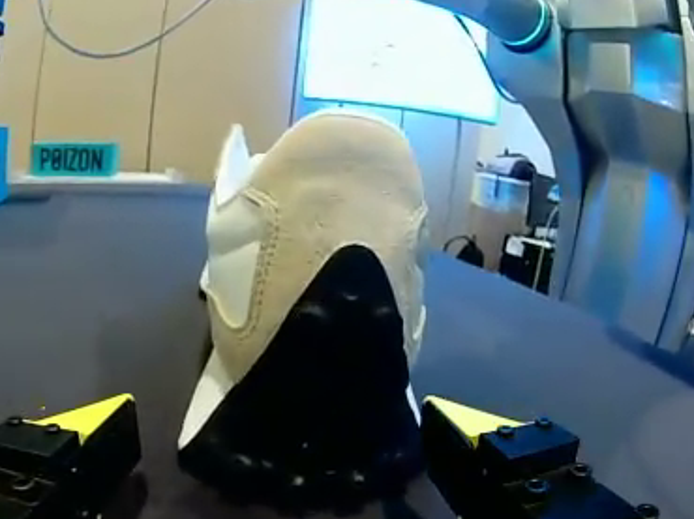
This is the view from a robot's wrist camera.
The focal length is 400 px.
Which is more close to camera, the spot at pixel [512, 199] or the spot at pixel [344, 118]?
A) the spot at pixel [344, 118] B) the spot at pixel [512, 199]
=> A) the spot at pixel [344, 118]
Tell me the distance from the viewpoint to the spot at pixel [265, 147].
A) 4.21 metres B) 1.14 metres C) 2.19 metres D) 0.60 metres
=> C) 2.19 metres
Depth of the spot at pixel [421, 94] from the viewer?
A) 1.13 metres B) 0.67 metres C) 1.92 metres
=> C) 1.92 metres
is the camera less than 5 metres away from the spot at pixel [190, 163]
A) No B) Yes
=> B) Yes
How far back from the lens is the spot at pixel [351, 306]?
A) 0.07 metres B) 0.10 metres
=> B) 0.10 metres
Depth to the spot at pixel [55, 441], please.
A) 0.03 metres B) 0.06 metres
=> B) 0.06 metres
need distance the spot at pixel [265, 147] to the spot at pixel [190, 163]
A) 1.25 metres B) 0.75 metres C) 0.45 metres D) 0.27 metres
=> C) 0.45 metres
